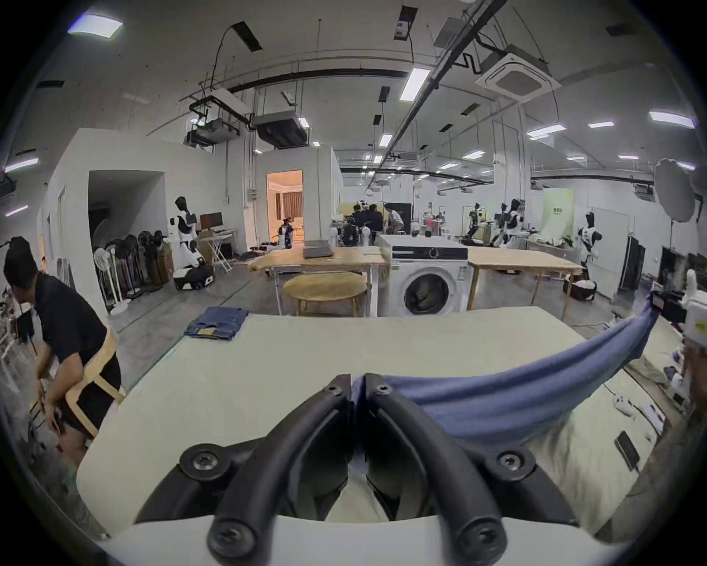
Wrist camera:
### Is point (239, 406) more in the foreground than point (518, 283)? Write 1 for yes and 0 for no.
1

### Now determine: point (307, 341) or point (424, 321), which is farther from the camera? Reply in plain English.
Point (424, 321) is farther.

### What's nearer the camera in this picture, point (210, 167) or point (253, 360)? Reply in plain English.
The nearer one is point (253, 360).

